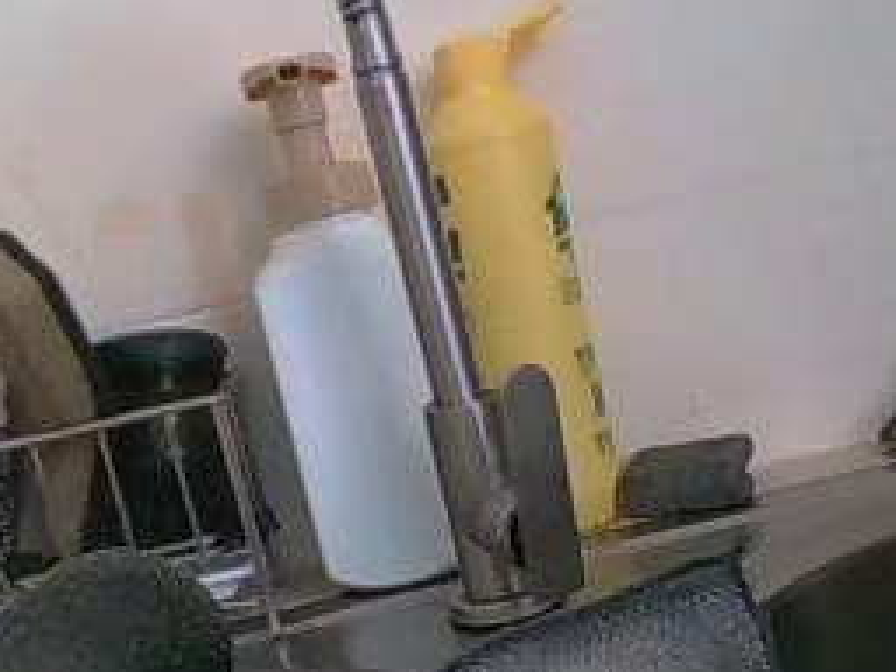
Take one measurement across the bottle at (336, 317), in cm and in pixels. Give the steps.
Actual span ~ 19.0 cm
Endpoints: (273, 65), (402, 581)
Apparent span = sqrt((402 - 273)**2 + (581 - 65)**2) = 532 px
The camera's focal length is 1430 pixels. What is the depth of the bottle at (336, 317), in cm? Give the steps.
Distance from the camera = focal length * actual span / apparent span = 1430 * 19.0 / 532 = 51.1 cm
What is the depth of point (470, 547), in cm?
46.3
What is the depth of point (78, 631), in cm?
8.6
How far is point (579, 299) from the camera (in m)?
0.545
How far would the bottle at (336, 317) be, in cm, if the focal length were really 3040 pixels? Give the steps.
Distance from the camera = focal length * actual span / apparent span = 3040 * 19.0 / 532 = 108.6 cm
